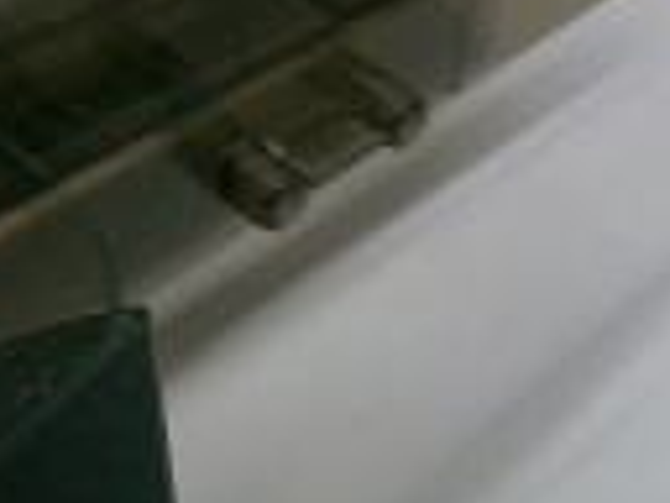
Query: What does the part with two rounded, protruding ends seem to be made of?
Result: It seems to be made of clear or tinted plastic.
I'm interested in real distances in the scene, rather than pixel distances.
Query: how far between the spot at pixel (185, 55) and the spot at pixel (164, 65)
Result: Straight line: 0.2 inches.
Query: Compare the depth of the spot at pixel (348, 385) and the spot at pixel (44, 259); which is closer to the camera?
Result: It looks like the spot at pixel (44, 259) is nearer.
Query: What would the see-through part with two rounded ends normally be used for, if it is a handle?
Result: gripping and pulling
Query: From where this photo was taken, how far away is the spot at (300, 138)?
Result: It's 7.1 inches away.
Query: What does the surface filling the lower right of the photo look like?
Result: a plain, pale grey or white surface
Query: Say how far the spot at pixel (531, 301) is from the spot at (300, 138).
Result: I'd say 4.3 inches.
